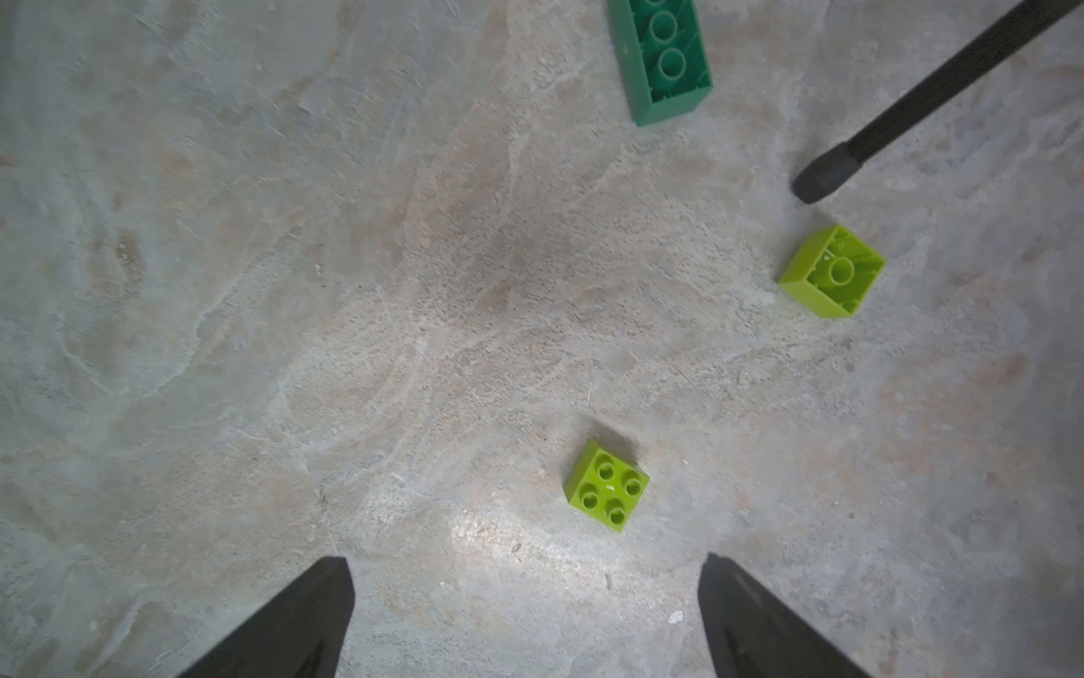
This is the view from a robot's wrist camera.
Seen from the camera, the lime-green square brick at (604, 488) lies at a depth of 187 mm.
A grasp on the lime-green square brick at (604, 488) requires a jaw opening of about 34 mm.
